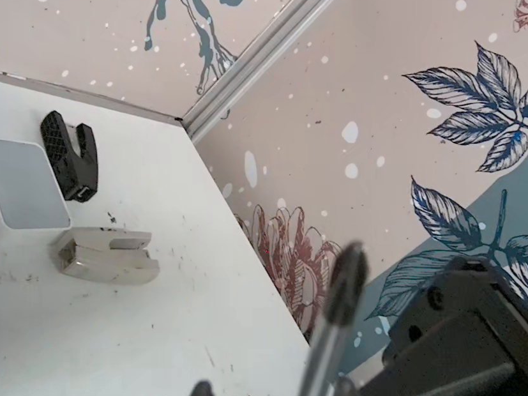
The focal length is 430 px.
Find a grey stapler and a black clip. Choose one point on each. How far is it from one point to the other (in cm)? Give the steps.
Grey stapler: pixel (105, 253), depth ≈ 42.2 cm
Black clip: pixel (73, 157), depth ≈ 46.9 cm
Difference in the image plane ≈ 10.3 cm
Depth difference = 46.9 − 42.2 = 4.7 cm
Straight-line distance = √(difference in the image plane² + depth difference²) = √(10.3² + 4.7²) = 11.3 cm
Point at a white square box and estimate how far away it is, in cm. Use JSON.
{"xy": [22, 184], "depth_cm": 40.5}
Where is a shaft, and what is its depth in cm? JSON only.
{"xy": [324, 353], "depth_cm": 6.6}
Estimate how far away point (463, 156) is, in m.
0.648
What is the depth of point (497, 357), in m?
0.126
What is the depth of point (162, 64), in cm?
72.3
